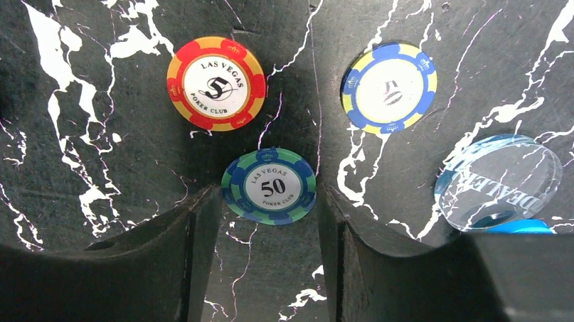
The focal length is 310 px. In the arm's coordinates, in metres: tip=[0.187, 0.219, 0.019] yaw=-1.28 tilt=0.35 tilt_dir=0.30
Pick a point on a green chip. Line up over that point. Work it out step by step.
Green chip: at (269, 186)
Going straight down, the gripper lands at: (267, 191)
Gap right in the picture ≈ 0.001 m
Gap up in the picture ≈ 0.003 m
Picture right, in the arm's axes = (cos(yaw), sin(yaw)) = (cos(-1.28), sin(-1.28)) = (0.287, -0.958)
Picture up, in the arm's axes = (-sin(yaw), cos(yaw)) = (0.958, 0.287)
Move = gap right * picture right + gap up * picture up = 0.001 * (0.287, -0.958) + 0.003 * (0.958, 0.287) = (0.003, 0.000) m
Target = tip + move = (0.187, 0.219) + (0.003, 0.000) = (0.190, 0.219) m
Length of the move = sqrt(0.003^2 + 0.000^2) = 0.003 m
Lined up before moving (within 0.02 m)? 0.003 < 0.02, so yes
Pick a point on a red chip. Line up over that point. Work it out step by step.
Red chip: at (216, 83)
Going straight down, the gripper lands at: (267, 191)
Gap right in the picture ≈ -0.019 m
Gap up in the picture ≈ 0.052 m
Picture right, in the arm's axes = (cos(yaw), sin(yaw)) = (cos(-1.28), sin(-1.28)) = (0.287, -0.958)
Picture up, in the arm's axes = (-sin(yaw), cos(yaw)) = (0.958, 0.287)
Move = gap right * picture right + gap up * picture up = -0.019 * (0.287, -0.958) + 0.052 * (0.958, 0.287) = (0.044, 0.033) m
Target = tip + move = (0.187, 0.219) + (0.044, 0.033) = (0.231, 0.252) m
Length of the move = sqrt(0.044^2 + 0.033^2) = 0.055 m
Lined up before moving (within 0.02 m)? 0.055 >= 0.02, so no
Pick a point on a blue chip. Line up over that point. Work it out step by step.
Blue chip: at (388, 87)
Going straight down, the gripper lands at: (267, 191)
Gap right in the picture ≈ 0.052 m
Gap up in the picture ≈ 0.050 m
Picture right, in the arm's axes = (cos(yaw), sin(yaw)) = (cos(-1.28), sin(-1.28)) = (0.287, -0.958)
Picture up, in the arm's axes = (-sin(yaw), cos(yaw)) = (0.958, 0.287)
Move = gap right * picture right + gap up * picture up = 0.052 * (0.287, -0.958) + 0.050 * (0.958, 0.287) = (0.063, -0.035) m
Target = tip + move = (0.187, 0.219) + (0.063, -0.035) = (0.250, 0.184) m
Length of the move = sqrt(0.063^2 + (-0.035)^2) = 0.072 m
Lined up before moving (within 0.02 m)? 0.072 >= 0.02, so no
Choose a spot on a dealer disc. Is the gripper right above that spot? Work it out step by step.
Dealer disc: at (497, 180)
Going straight down, the gripper lands at: (267, 191)
Gap right in the picture ≈ 0.114 m
Gap up in the picture ≈ 0.004 m
Picture right, in the arm's axes = (cos(yaw), sin(yaw)) = (cos(-1.28), sin(-1.28)) = (0.287, -0.958)
Picture up, in the arm's axes = (-sin(yaw), cos(yaw)) = (0.958, 0.287)
Move = gap right * picture right + gap up * picture up = 0.114 * (0.287, -0.958) + 0.004 * (0.958, 0.287) = (0.037, -0.108) m
Target = tip + move = (0.187, 0.219) + (0.037, -0.108) = (0.224, 0.111) m
Length of the move = sqrt(0.037^2 + (-0.108)^2) = 0.114 m
Lined up (within 0.02 m)? 0.114 >= 0.02, so no
